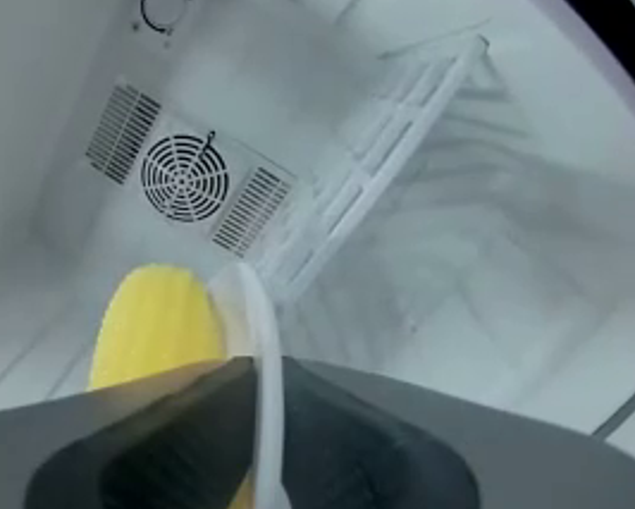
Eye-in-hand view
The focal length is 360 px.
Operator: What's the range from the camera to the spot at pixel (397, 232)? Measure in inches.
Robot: about 13.4 in
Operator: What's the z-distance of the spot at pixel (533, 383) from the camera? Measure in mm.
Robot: about 216 mm
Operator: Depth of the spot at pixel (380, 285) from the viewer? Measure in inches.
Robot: about 14.3 in
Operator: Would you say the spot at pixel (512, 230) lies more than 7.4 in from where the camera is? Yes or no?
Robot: yes
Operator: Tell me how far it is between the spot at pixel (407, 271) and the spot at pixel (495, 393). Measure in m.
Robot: about 0.147 m
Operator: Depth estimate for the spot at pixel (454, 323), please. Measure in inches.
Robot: about 12.0 in
